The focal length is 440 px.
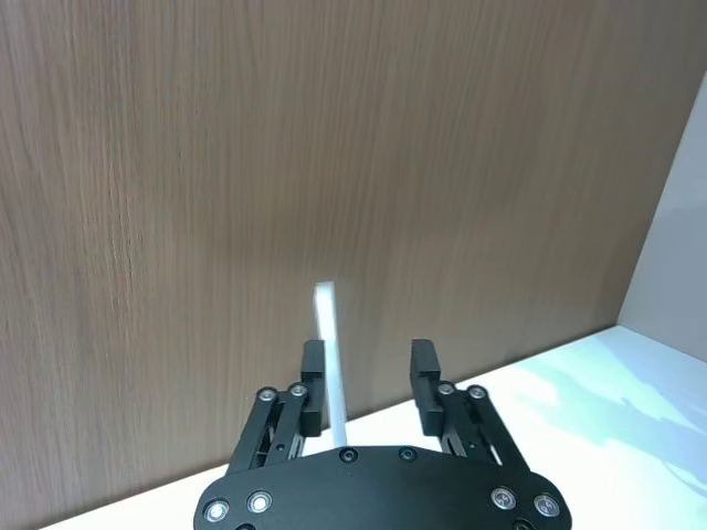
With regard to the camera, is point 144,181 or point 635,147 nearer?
point 144,181

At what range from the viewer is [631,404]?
0.519 metres

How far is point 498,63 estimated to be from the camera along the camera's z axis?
375 mm

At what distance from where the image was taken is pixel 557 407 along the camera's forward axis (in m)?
0.494

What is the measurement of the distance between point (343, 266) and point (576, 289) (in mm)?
408

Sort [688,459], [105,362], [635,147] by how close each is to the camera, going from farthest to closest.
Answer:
[635,147] > [688,459] > [105,362]

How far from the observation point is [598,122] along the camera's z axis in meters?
0.492

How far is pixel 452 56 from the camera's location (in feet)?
1.131

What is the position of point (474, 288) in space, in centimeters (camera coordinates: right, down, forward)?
(13.2, 2.3, 47.2)

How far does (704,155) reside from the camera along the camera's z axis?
59.8 centimetres

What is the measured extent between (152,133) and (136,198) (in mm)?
39

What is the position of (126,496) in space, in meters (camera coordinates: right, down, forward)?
(-0.167, 0.170, 0.319)

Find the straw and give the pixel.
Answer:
[328,352]

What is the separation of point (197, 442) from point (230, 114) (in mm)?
245

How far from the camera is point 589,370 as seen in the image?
0.583 meters

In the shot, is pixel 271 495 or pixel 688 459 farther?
pixel 688 459

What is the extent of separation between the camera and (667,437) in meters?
0.469

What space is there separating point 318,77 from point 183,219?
0.420ft
